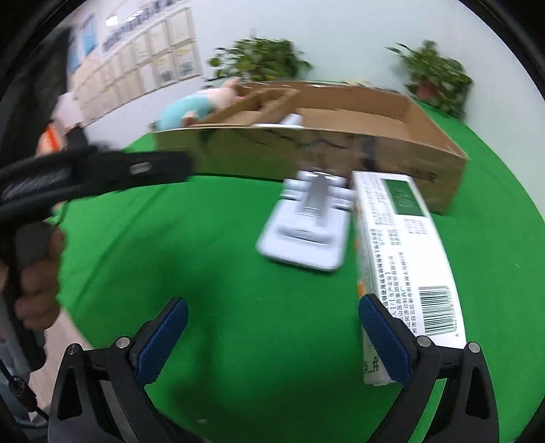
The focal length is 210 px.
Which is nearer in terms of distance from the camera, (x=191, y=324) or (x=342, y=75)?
(x=191, y=324)

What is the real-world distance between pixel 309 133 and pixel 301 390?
22.2 cm

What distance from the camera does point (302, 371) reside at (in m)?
0.116

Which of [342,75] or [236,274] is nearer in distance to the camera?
[236,274]

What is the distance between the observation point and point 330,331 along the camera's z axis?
13.3cm

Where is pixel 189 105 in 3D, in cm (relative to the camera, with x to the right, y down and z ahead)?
(-12.6, -19.6, 25.2)

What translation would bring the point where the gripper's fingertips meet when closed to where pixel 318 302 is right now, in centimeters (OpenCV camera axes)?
(3.3, 1.3, 2.0)

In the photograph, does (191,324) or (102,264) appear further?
(102,264)

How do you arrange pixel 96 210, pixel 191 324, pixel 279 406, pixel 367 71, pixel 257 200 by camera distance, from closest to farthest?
pixel 279 406, pixel 191 324, pixel 257 200, pixel 96 210, pixel 367 71

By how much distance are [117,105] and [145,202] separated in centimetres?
258.9

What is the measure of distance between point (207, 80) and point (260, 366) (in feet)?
2.555

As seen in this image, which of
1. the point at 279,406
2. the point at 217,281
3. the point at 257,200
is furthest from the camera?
the point at 257,200

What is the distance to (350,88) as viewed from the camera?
39.2 centimetres

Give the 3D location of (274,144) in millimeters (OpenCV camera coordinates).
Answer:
(1, -101, 216)

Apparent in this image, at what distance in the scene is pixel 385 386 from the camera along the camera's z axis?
98 millimetres

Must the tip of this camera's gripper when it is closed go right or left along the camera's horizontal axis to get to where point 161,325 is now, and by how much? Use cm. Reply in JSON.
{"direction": "left", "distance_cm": 5.0}

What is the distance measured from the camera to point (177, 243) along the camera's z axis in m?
0.201

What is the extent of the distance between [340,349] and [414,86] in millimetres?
1351

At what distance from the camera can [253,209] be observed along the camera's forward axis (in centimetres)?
22.3

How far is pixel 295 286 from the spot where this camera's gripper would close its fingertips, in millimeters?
36

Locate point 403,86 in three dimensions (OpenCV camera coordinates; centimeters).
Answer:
(77.2, -88.4, 82.0)

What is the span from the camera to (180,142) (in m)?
0.248

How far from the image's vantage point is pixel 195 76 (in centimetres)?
121.5

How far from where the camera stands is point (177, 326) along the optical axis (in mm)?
91

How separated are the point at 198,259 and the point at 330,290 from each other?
0.120 meters

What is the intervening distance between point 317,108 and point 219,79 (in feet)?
1.201

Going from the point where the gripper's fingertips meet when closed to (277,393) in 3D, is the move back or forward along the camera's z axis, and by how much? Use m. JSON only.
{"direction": "back", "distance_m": 0.022}
